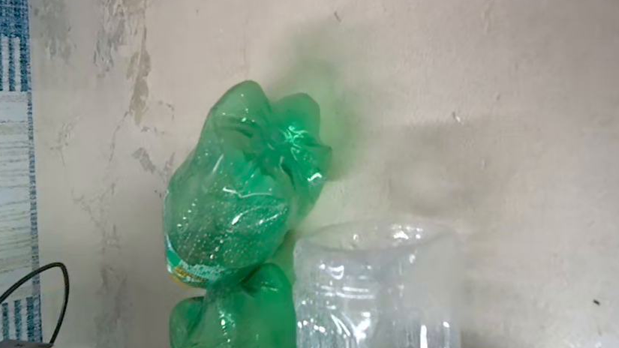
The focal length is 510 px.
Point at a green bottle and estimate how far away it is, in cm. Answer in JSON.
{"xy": [242, 191], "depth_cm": 19.7}
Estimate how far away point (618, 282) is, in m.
0.159
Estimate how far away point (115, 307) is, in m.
0.447
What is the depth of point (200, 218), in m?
0.214
